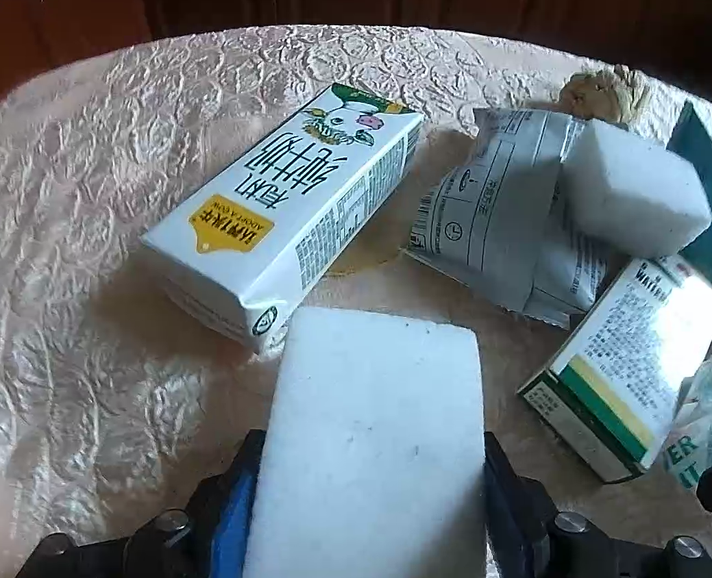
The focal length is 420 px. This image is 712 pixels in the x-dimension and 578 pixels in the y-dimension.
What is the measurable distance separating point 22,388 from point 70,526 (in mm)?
60

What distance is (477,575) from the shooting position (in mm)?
76

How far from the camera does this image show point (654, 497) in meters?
0.11

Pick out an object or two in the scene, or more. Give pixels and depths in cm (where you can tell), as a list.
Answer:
- grey printed packet (500, 222): 14.6 cm
- white foam block (370, 476): 8.9 cm
- cream embossed cloth (0, 277)
- milk carton (281, 216): 13.0 cm

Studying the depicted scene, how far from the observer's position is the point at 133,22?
0.90m

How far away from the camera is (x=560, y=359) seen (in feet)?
0.39

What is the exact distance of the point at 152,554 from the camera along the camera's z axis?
5.8 centimetres

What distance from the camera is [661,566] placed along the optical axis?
53mm

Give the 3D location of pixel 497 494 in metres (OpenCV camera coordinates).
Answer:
(0.031, 0.045, 0.082)

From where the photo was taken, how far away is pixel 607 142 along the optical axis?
12.8 cm

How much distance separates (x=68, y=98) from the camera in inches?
9.45

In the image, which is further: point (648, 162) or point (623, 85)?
point (623, 85)

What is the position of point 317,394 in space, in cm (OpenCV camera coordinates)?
(-0.9, 2.5, 10.0)

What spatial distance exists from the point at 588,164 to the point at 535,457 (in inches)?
4.09

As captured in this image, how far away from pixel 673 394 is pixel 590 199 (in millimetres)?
73

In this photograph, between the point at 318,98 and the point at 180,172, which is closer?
the point at 318,98

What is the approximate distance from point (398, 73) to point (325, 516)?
250 mm

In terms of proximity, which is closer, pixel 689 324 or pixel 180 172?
pixel 689 324
